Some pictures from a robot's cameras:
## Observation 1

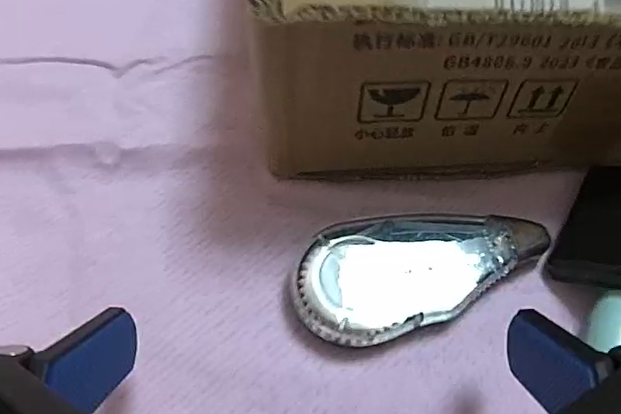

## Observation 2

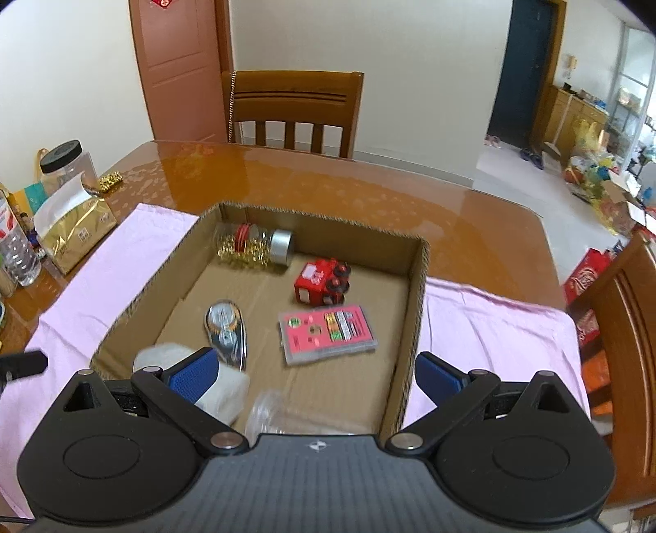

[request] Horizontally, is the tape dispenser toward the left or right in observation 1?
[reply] right
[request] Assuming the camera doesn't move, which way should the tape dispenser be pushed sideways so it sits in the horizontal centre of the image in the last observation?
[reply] right
